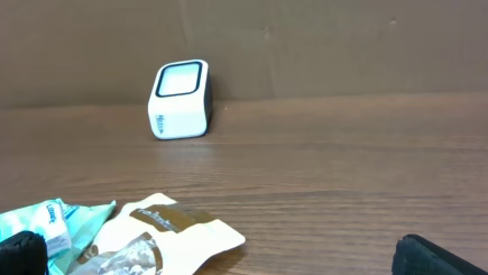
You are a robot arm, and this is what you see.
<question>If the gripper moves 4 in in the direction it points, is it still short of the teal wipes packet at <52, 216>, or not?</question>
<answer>yes</answer>
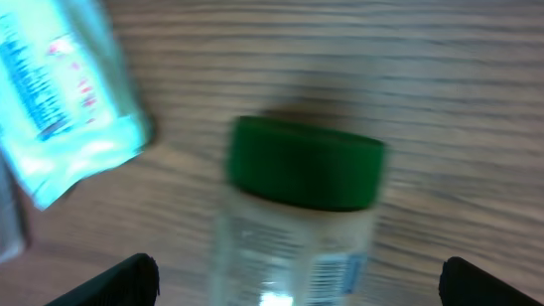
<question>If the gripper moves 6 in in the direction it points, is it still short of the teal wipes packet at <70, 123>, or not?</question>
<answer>no</answer>
